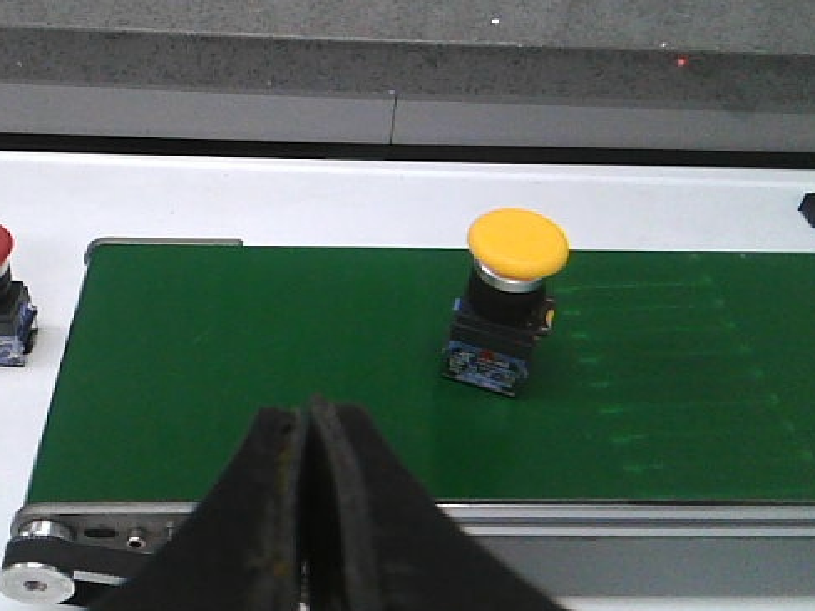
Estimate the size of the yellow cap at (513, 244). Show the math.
Physical size: about 3.7 cm
Endpoints: (469, 244), (568, 244)
Size in pixels = 568 - 469 = 99 px
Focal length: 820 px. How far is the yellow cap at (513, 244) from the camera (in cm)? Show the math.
Distance from the camera = focal length * physical size / size in pixels = 820 * 3.7 / 99 = 30.6 cm
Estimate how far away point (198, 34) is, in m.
0.536
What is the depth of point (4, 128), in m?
0.594
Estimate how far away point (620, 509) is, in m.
0.320
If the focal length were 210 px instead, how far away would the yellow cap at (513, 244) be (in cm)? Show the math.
Distance from the camera = focal length * physical size / size in pixels = 210 * 3.7 / 99 = 7.8 cm
